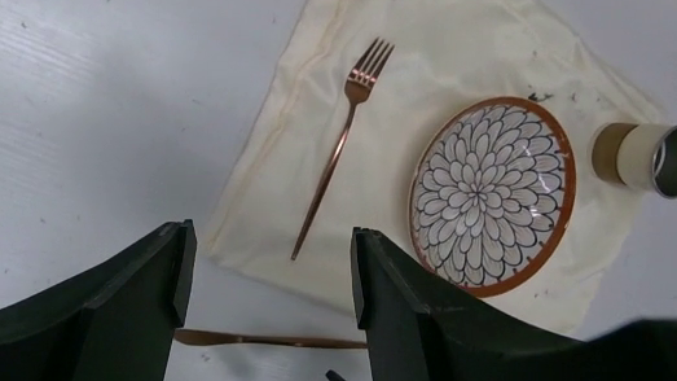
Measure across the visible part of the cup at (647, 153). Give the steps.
Real size ~ 6.7 cm
Endpoints: (647, 189), (648, 124)
Size in the image = sqrt((648 - 647)**2 + (189 - 124)**2) = 65 px
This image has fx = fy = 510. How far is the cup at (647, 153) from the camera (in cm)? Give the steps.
Depth = focal length * real size / size in the image = 510 * 6.7 / 65 = 52.6 cm
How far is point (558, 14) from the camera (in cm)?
52.2
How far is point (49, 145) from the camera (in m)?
0.39
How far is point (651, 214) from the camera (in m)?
0.63
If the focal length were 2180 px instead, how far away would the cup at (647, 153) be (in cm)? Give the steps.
Depth = focal length * real size / size in the image = 2180 * 6.7 / 65 = 224.7 cm
